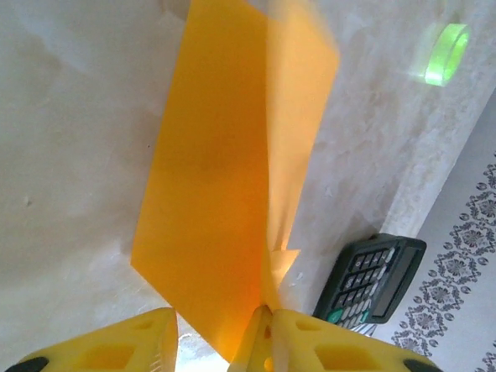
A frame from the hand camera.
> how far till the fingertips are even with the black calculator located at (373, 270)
roughly 20.4 centimeters
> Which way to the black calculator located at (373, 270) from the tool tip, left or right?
right
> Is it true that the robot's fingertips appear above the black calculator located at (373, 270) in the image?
nope
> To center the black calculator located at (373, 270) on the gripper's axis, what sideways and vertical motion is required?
right by 15.3 centimeters; down by 13.7 centimeters
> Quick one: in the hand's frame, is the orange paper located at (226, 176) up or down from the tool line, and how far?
up by 2.1 centimeters
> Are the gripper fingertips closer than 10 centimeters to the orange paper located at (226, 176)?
yep
